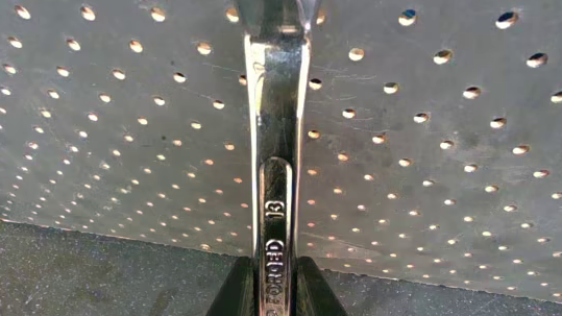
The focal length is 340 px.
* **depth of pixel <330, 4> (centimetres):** 9.8
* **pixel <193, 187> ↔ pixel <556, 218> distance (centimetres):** 17.8
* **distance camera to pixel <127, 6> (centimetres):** 10.7
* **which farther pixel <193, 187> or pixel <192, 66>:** pixel <193, 187>
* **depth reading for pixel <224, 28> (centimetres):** 10.9
